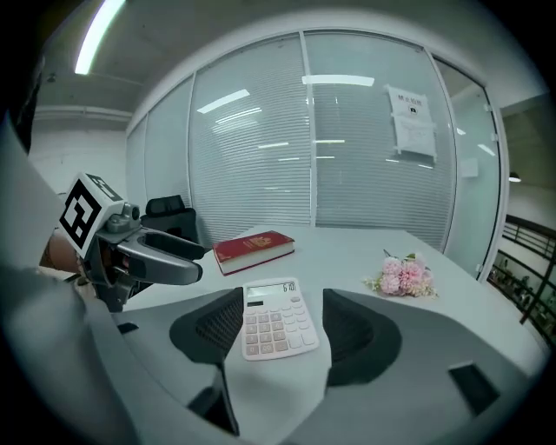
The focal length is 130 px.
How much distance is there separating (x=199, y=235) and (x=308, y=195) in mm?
1130

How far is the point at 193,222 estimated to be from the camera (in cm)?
107.0

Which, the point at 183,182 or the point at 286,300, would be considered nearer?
the point at 286,300

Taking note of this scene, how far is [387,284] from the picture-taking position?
0.765ft

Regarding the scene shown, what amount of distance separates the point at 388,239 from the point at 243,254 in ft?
2.35

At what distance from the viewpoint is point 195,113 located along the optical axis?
909mm

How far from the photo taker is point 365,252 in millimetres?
473

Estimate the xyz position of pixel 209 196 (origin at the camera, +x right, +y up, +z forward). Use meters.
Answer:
(-0.623, 0.241, 1.075)

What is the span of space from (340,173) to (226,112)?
1018 millimetres

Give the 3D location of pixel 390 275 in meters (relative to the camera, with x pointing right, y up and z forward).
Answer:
(0.251, -0.118, 0.234)

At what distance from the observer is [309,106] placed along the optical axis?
0.68 metres

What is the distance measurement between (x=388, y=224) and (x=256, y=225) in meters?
0.93

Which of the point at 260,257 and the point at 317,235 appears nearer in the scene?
the point at 260,257

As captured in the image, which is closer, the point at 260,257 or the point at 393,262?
the point at 393,262

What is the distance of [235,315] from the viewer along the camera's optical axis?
0.08 m

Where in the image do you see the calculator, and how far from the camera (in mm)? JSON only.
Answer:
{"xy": [278, 329], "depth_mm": 190}

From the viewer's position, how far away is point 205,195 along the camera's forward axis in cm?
108.7

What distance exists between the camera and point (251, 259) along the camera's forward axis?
41.1 centimetres
